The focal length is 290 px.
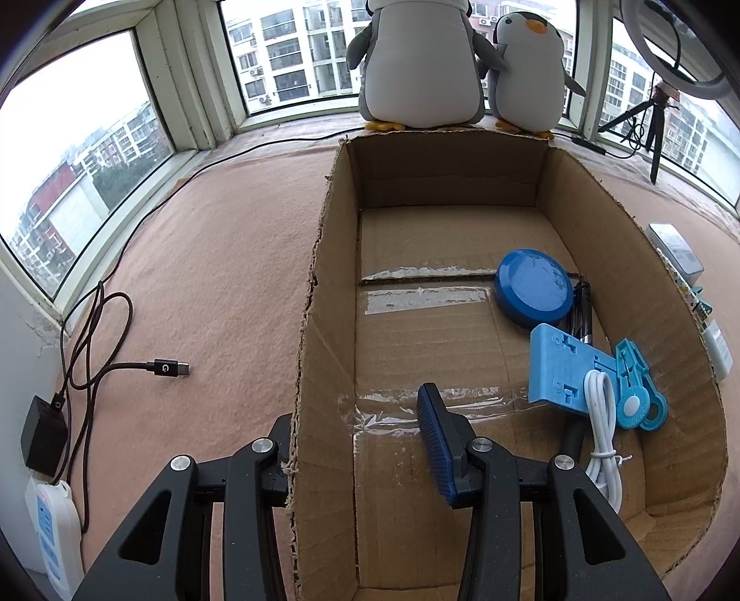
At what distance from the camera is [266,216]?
23.3 cm

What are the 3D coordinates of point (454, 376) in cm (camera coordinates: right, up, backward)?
(4.1, -3.0, -13.3)

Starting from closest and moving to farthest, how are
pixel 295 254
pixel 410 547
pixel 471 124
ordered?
pixel 410 547
pixel 295 254
pixel 471 124

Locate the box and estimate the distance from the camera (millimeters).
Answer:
(324,259), 110 millimeters

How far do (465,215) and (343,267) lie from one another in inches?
4.56

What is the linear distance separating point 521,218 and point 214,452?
0.855ft

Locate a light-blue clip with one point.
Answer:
(641, 393)

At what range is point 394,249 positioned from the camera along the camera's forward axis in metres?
0.183

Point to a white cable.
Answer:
[601, 430]

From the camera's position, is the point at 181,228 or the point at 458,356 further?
the point at 181,228

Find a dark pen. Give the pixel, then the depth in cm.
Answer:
[582,305], 13.3 cm

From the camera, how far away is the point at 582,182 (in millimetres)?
140

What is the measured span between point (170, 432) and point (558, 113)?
58.2cm

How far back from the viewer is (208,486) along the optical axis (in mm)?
61

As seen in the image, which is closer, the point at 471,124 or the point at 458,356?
the point at 458,356

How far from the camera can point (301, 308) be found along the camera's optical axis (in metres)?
0.169

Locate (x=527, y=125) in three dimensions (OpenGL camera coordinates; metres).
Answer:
(0.239, 0.290, -0.315)

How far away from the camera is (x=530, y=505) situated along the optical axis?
9.0 centimetres

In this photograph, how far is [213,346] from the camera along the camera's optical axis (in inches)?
6.30

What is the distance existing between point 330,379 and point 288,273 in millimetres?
110

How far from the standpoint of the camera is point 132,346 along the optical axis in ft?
0.545

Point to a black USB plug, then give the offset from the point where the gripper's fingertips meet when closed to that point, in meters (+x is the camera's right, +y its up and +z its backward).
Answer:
(167, 369), offset (-0.127, 0.001, -0.012)

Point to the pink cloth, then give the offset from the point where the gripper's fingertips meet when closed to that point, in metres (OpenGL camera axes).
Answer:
[208, 278], offset (-0.127, 0.064, -0.065)
